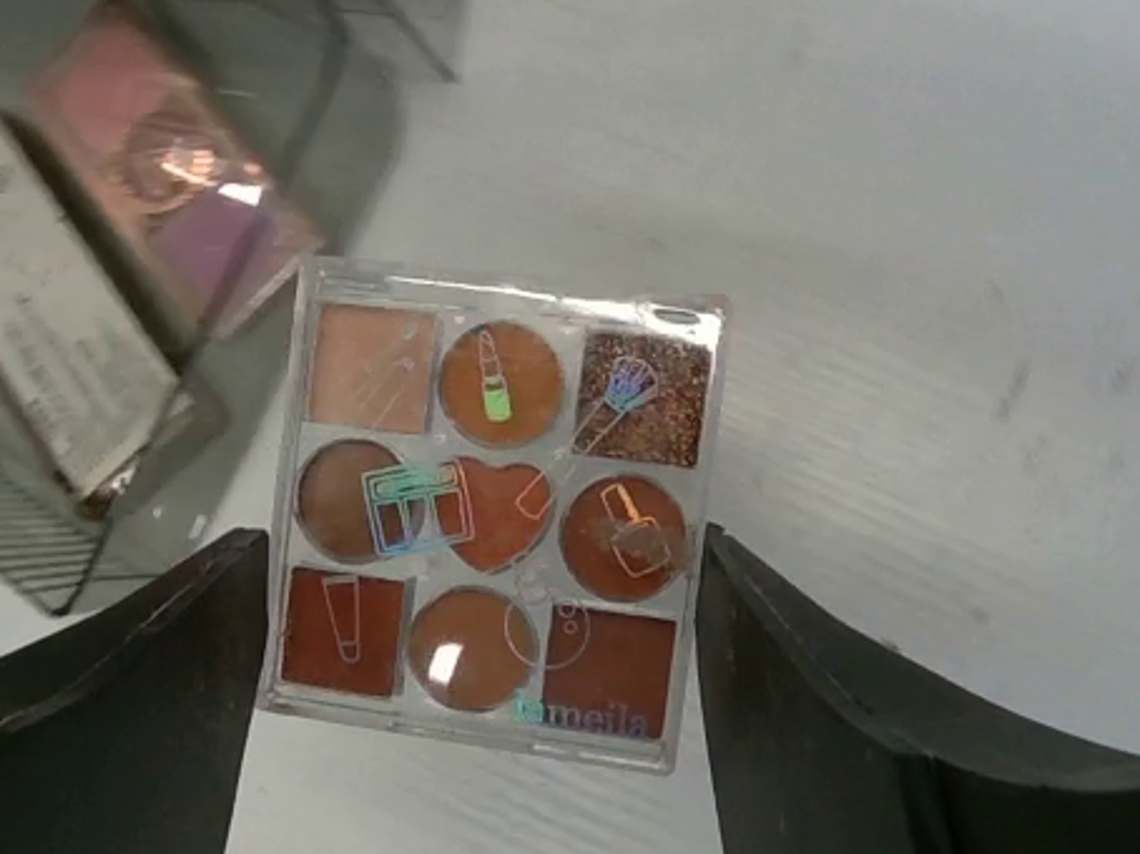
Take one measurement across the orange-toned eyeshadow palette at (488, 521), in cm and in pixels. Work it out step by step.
Physical size ~ 7.3 cm
Endpoints: (466, 739), (514, 285)
Apparent size = sqrt((514 - 466)**2 + (739 - 285)**2) = 457 px
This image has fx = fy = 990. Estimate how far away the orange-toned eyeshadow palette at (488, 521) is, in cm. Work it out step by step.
Distance from the camera = focal length * physical size / apparent size = 990 * 7.3 / 457 = 15.8 cm
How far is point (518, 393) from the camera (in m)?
0.156
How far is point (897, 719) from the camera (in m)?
0.080
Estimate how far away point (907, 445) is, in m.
0.257
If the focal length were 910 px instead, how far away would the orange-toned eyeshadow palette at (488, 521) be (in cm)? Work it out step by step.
Distance from the camera = focal length * physical size / apparent size = 910 * 7.3 / 457 = 14.5 cm
